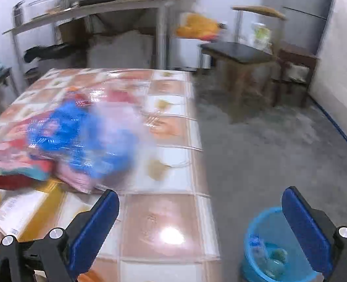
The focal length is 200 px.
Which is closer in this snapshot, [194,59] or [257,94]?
[257,94]

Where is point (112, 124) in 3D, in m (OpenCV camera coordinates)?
(-0.099, -0.026, 0.315)

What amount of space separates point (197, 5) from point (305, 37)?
120.2 cm

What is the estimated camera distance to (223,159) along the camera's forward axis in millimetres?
990

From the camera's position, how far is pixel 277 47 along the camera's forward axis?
1047 millimetres

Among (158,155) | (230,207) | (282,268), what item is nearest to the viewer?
(158,155)

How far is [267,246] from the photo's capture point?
56.0cm

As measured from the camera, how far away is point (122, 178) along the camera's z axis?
0.985 ft

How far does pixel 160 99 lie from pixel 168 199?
283 mm

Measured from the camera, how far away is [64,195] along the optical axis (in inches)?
10.81

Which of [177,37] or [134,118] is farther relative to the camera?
[177,37]

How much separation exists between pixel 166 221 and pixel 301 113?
4.900 feet

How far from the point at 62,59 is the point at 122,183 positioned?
4.289 feet

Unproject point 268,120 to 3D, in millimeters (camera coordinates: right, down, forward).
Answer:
(635, -141, 1253)

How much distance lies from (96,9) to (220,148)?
40.29 inches

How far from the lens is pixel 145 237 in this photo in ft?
0.75

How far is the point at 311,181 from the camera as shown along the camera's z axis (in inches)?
32.87

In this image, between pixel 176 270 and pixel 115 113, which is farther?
pixel 115 113

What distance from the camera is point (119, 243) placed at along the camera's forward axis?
22.0 cm

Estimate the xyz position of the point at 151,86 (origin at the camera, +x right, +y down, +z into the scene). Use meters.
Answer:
(-0.062, -0.149, 0.545)

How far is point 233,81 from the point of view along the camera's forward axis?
59.43 inches

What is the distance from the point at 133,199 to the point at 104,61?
1409 millimetres

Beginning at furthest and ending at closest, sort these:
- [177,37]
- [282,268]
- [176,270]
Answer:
[177,37], [282,268], [176,270]
